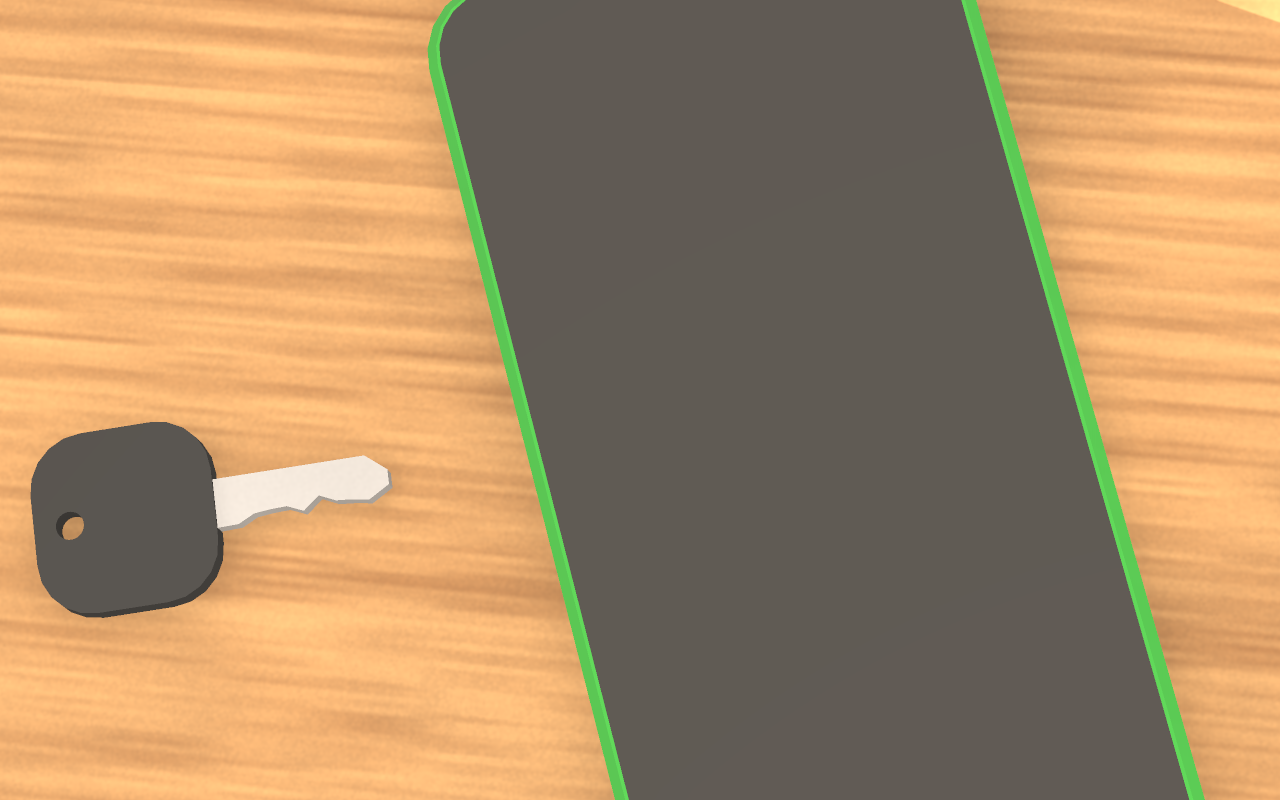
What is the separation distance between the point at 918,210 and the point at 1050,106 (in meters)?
0.026

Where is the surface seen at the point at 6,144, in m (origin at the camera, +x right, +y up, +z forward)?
(-0.091, 0.037, 0.714)

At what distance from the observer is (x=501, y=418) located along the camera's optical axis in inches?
27.33

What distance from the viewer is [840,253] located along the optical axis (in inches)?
26.94

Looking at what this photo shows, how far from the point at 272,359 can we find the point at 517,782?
2.76 inches

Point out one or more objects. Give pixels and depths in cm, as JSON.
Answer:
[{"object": "key", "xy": [161, 513], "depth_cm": 69.4}]

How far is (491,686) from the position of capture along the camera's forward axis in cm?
68.6

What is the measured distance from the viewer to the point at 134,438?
27.45 inches

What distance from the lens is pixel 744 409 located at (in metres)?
0.681

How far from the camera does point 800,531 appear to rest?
0.676 meters

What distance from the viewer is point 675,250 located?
2.256ft

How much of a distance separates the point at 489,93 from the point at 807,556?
8.0cm

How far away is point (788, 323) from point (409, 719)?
0.247 feet

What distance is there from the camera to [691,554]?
67.8 centimetres

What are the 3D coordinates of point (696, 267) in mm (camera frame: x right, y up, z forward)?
(8, 18, 687)
